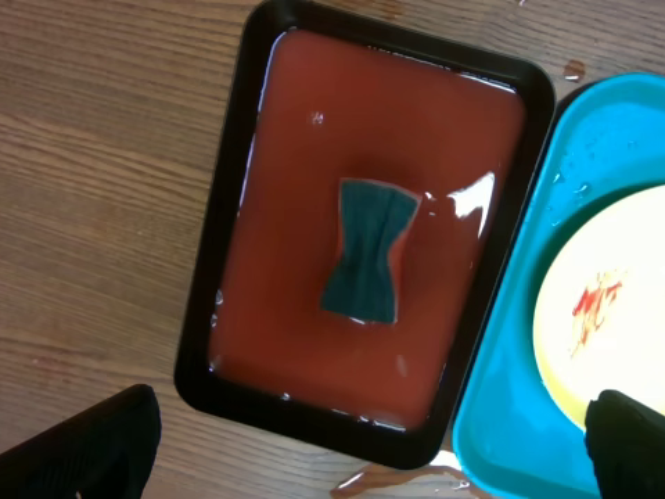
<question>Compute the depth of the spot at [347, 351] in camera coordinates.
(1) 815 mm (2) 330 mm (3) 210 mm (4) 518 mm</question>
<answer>(2) 330 mm</answer>
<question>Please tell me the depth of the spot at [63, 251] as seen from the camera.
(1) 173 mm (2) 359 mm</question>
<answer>(2) 359 mm</answer>
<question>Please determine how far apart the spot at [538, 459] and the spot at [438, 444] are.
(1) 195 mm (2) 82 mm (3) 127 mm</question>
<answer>(2) 82 mm</answer>
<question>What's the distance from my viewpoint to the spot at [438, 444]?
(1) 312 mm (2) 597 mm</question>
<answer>(1) 312 mm</answer>
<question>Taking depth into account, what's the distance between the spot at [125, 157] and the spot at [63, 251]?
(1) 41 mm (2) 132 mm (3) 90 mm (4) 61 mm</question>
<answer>(3) 90 mm</answer>
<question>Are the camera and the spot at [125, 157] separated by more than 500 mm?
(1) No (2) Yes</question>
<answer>(1) No</answer>
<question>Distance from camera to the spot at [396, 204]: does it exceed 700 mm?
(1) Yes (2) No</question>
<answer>(2) No</answer>
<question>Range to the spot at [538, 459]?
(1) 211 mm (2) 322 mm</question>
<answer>(2) 322 mm</answer>
